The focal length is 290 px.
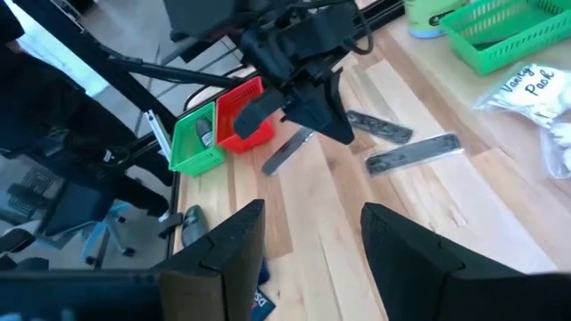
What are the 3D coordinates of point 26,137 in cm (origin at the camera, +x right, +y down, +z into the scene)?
(-61.2, -5.7, 67.6)

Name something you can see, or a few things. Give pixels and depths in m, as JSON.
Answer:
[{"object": "white sachet", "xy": [535, 89], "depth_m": 0.352}]

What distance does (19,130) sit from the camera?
2.193 ft

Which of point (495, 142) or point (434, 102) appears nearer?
point (495, 142)

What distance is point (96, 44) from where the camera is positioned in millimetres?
543

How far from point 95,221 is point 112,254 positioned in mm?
417

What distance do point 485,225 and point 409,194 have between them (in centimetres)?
9.0

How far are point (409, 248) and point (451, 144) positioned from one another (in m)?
0.383

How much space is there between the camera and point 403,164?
0.413 meters

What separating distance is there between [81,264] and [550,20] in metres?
2.595

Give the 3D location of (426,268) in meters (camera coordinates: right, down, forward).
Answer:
(0.032, 0.024, 0.065)

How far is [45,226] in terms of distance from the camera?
1.748m

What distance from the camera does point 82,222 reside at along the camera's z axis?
1612 millimetres

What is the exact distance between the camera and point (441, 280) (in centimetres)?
6.0

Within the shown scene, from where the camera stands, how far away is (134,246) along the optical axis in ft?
6.161

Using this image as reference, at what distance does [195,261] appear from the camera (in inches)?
2.39

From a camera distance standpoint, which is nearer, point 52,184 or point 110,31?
point 52,184

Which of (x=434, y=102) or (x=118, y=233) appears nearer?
(x=434, y=102)
